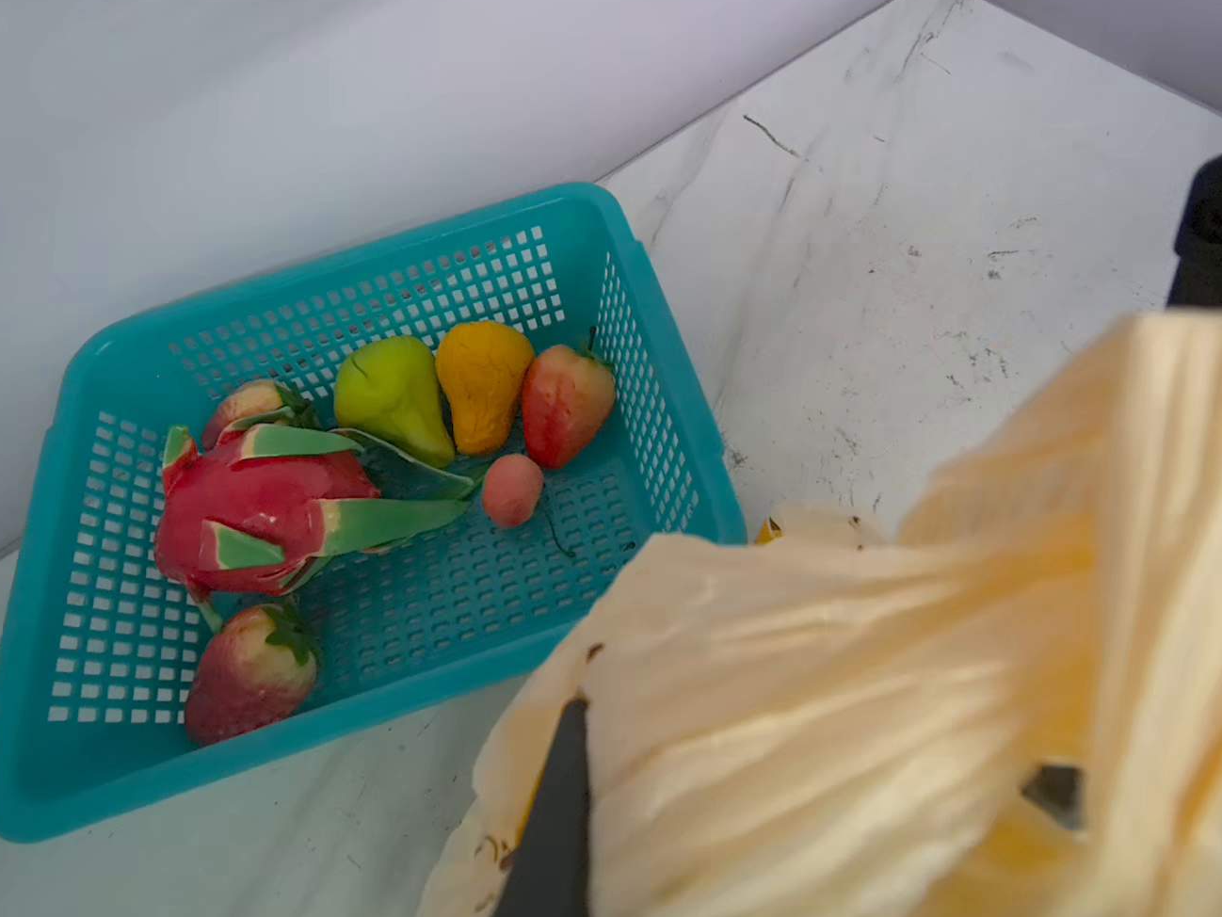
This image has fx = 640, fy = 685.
Which one is physically more compact, the orange pear seen at <482, 386> or the teal basket seen at <155, 782>? Answer: the orange pear
Horizontally in the photo, is the path from the teal basket seen at <155, 782> to the small pink ball to the right or to the left? Answer: right
Which side of the image would the orange pear seen at <482, 386> move toward on its way to the red dragon fruit seen at <265, 507>, the left or the right? Answer: left
Where is the green pear seen at <391, 398> relative to the teal basket seen at <155, 782> in the image, left or right? Answer: right
To reach the teal basket seen at <155, 782> in this image, which way should the orange pear seen at <482, 386> go vertically? Answer: down
camera-relative depth of the teal basket seen at <155, 782> versus the green pear seen at <391, 398>: farther or closer? Answer: closer
The small pink ball is the target. Does the teal basket seen at <155, 782> need to go farther from the camera or closer to it to reach it? Answer with one word. Answer: farther
